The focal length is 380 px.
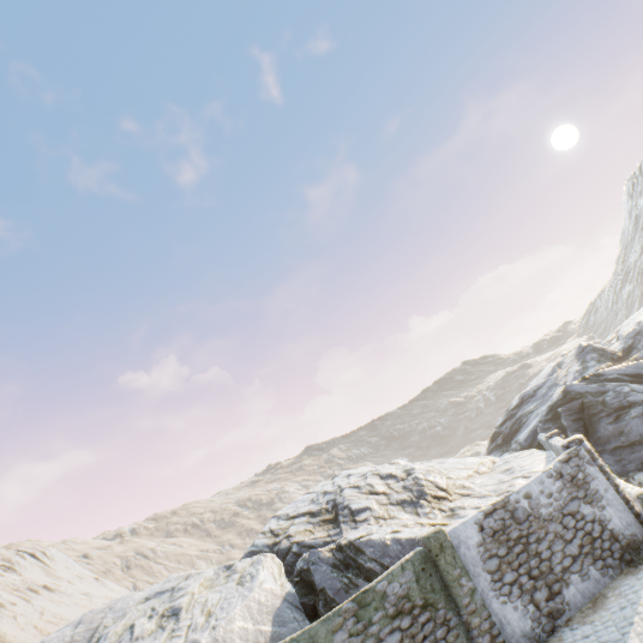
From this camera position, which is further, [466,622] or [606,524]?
[606,524]

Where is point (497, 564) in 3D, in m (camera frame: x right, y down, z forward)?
(4.67, 6.40, 10.19)

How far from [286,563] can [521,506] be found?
994 centimetres

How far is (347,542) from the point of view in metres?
13.2

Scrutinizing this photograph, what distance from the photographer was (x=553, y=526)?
10817mm

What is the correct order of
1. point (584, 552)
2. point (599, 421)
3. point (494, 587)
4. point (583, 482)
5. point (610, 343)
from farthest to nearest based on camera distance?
point (610, 343) > point (599, 421) > point (583, 482) > point (584, 552) > point (494, 587)

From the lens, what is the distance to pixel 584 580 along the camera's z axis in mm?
10224

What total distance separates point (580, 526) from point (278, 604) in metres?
9.21

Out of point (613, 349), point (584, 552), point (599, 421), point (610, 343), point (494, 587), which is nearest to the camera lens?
point (494, 587)

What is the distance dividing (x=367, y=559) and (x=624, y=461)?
14.7 m

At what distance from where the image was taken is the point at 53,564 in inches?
2402

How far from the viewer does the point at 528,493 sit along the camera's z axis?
1119 centimetres

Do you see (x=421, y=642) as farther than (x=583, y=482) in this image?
No

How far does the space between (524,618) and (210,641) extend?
8.03 meters

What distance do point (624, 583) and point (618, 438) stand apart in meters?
11.4

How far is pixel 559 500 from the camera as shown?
1119 cm

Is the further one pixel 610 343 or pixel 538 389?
pixel 610 343

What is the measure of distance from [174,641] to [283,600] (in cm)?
319

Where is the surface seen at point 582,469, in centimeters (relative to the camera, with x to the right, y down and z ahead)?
(811, 458, 1171)

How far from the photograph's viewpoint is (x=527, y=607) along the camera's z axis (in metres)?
9.78

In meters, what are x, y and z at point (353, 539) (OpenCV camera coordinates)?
(1.12, 7.30, 13.18)

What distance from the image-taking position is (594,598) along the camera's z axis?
32.8 feet

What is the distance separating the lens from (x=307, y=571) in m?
13.5
